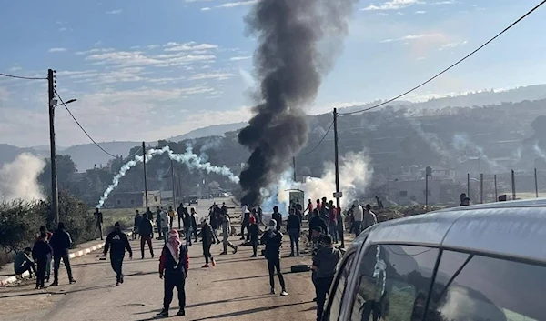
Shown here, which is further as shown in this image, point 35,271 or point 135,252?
point 135,252

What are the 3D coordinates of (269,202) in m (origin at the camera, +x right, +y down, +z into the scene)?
(-0.30, 3.88, 66.25)

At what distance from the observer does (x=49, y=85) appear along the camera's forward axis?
27.1m

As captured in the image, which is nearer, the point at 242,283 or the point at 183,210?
the point at 242,283

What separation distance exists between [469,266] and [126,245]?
16144mm

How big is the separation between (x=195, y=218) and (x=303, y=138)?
112 feet

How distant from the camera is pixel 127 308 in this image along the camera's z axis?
46.7 feet

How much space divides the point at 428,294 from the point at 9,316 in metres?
12.9

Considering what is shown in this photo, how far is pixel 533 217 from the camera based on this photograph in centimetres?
213

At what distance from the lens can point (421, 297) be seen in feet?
9.29

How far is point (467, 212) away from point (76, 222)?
122 ft

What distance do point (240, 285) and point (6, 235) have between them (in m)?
15.3

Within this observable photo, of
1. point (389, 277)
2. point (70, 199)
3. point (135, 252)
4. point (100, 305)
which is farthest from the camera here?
point (70, 199)

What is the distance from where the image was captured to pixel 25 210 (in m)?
29.5

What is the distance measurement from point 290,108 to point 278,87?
8.06 ft

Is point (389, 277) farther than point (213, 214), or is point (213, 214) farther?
point (213, 214)

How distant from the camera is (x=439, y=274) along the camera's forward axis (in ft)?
8.86

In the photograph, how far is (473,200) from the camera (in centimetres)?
7206

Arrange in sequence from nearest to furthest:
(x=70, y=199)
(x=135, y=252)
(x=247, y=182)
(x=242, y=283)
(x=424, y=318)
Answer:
(x=424, y=318) → (x=242, y=283) → (x=135, y=252) → (x=70, y=199) → (x=247, y=182)

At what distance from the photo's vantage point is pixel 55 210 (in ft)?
88.0

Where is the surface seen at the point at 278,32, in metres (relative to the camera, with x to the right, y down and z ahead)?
(0.48, -10.33, 57.50)

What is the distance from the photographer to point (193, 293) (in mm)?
16141

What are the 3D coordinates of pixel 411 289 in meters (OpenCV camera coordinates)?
(0.58, 0.54, 3.00)
